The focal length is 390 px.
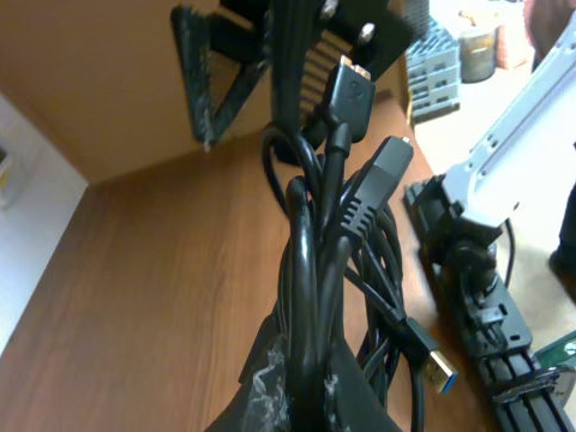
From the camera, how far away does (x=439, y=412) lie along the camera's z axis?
408 millimetres

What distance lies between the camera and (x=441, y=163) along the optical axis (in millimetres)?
1841

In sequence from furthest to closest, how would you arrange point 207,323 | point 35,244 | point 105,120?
point 105,120, point 35,244, point 207,323

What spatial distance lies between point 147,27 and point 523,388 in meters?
0.861

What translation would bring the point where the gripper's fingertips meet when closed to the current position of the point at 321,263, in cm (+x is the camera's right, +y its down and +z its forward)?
(0.3, -2.2, 0.3)

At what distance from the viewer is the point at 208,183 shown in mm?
869

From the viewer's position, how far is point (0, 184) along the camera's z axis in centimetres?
79.9

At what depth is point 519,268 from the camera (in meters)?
1.351

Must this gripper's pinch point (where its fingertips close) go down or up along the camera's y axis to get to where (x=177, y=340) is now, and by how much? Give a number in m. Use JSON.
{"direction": "down", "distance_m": 0.153}

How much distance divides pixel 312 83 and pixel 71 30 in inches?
32.46

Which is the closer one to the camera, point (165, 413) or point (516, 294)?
point (165, 413)

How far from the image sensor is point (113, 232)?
861 mm

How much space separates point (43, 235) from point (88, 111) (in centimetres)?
29.3

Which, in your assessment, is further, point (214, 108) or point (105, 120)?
point (105, 120)

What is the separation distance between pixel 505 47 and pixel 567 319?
1603mm

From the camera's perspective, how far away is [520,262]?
53.80 inches

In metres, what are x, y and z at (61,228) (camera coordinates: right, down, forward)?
(-0.517, 0.029, 0.927)

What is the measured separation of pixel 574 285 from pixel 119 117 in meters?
1.435

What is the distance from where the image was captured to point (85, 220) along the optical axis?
3.069ft

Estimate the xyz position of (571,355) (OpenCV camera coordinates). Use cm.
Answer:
(86.0, 42.4, 111.2)

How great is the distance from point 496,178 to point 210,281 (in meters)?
0.474

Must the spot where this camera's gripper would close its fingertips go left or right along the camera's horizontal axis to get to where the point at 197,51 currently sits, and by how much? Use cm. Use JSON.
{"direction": "left", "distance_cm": 5.9}

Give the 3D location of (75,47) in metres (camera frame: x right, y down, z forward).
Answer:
(-0.430, -0.342, 0.814)

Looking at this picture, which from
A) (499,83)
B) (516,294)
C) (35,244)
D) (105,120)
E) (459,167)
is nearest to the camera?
(459,167)

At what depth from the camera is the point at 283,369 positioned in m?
0.076

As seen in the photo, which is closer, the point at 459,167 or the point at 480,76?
the point at 459,167

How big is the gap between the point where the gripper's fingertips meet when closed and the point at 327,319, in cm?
1.3
